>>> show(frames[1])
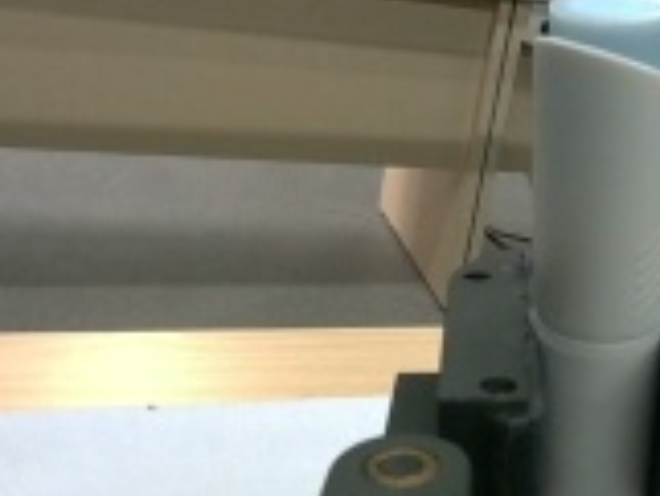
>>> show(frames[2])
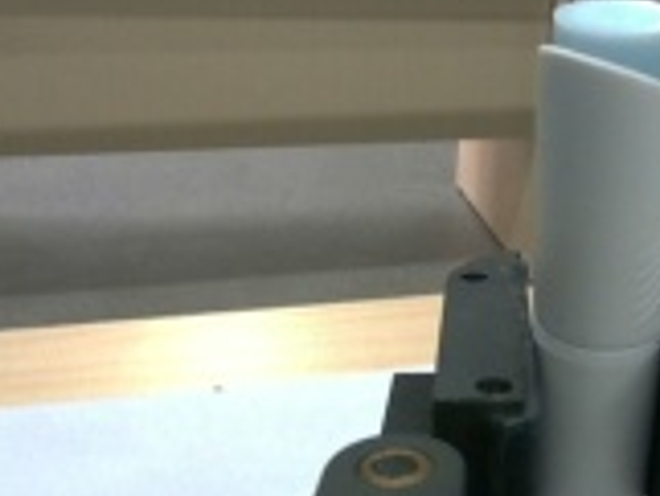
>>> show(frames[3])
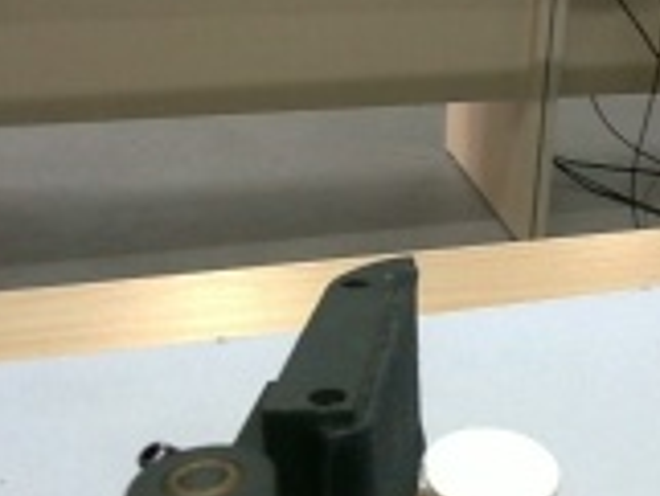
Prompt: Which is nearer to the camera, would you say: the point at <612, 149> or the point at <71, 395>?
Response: The nearer one is the point at <71, 395>.

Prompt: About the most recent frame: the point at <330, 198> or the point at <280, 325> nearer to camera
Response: The point at <280, 325> is closer to the camera.

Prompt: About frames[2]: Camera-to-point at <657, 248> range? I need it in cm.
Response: Approximately 8cm.

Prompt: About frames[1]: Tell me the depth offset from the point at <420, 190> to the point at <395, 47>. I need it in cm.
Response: Roughly -48cm.

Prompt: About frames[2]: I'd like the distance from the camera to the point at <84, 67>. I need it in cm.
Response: I'd say 160cm.

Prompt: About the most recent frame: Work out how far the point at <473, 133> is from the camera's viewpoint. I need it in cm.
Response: Roughly 222cm from the viewpoint.

